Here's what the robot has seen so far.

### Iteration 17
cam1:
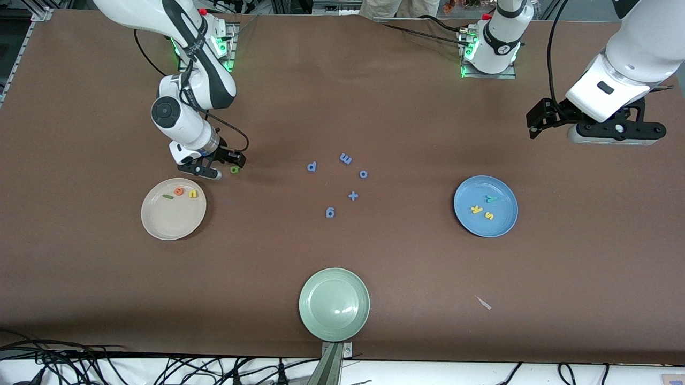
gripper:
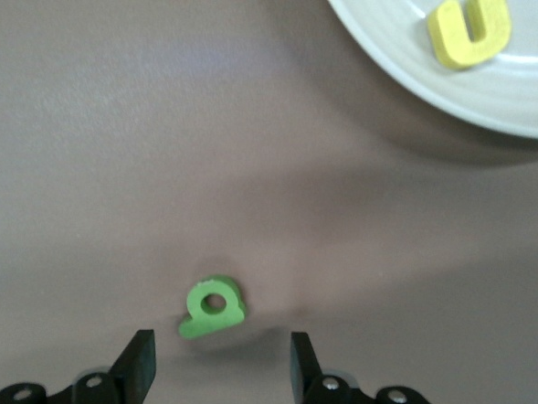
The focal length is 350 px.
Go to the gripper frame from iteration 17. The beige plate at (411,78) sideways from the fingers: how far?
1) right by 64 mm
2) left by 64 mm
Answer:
1) right by 64 mm

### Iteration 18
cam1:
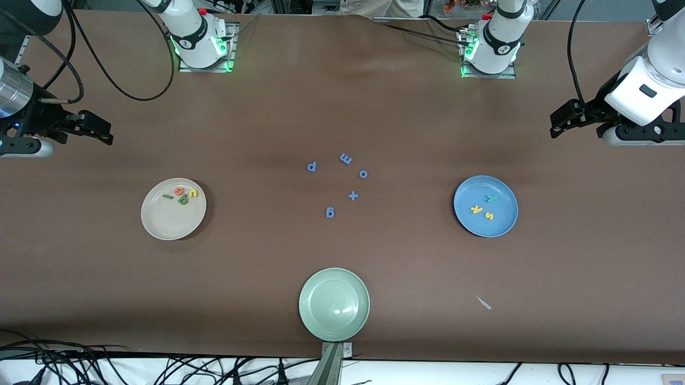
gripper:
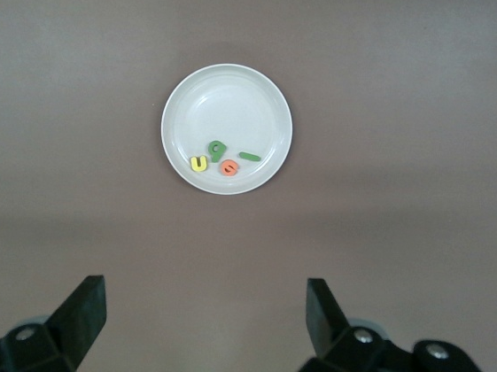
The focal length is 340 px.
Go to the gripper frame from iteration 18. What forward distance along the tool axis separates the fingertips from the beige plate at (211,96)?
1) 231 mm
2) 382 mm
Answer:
2) 382 mm
